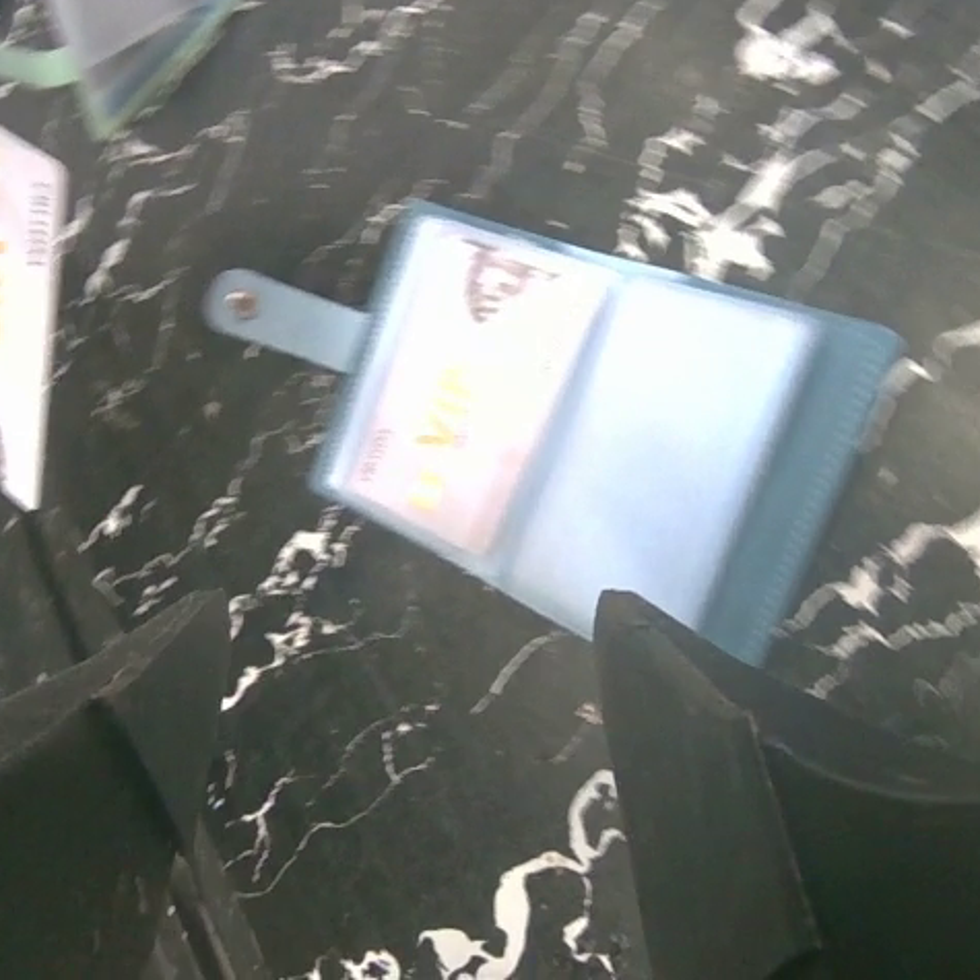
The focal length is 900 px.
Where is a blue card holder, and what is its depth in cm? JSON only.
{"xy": [599, 423], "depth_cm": 24.6}
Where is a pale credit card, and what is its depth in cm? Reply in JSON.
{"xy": [496, 300], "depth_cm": 26.8}
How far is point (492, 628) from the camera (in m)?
0.279
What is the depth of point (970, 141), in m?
0.215
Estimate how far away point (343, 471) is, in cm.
29.6
